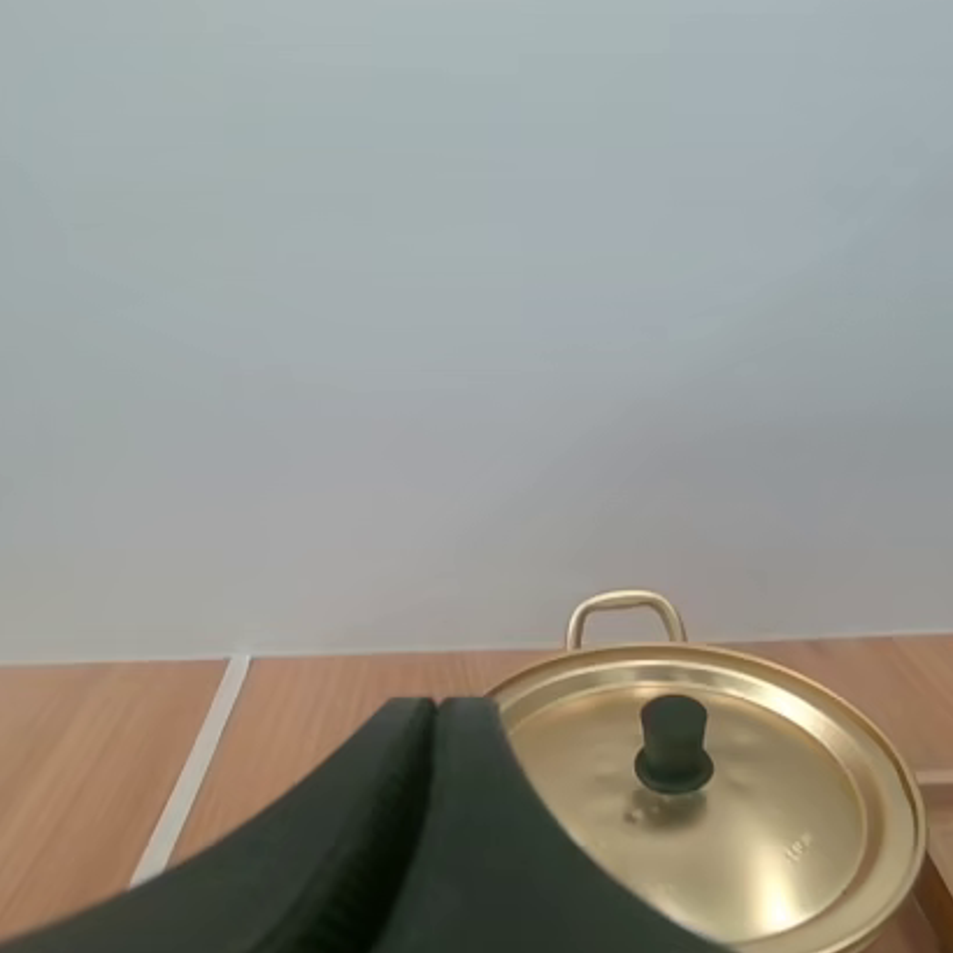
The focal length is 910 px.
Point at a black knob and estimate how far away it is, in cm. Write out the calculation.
Location: (672, 765)
Opposite edges: (674, 696), (674, 793)
Size in pixels = 793 - 696 = 97 px
Actual size ≈ 3.3 cm
Depth = focal length * actual size / size in pixels = 910 * 3.3 / 97 = 31.0 cm
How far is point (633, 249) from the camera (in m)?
0.44
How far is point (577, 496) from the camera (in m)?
0.50
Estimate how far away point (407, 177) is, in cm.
42.4
